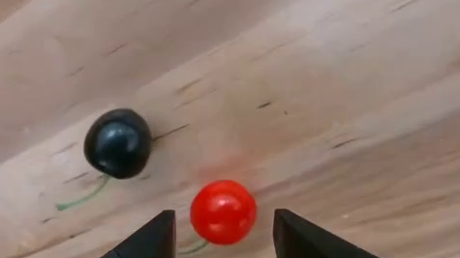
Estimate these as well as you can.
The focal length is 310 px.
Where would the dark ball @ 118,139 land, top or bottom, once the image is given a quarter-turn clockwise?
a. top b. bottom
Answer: a
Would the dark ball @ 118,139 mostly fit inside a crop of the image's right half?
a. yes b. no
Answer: b
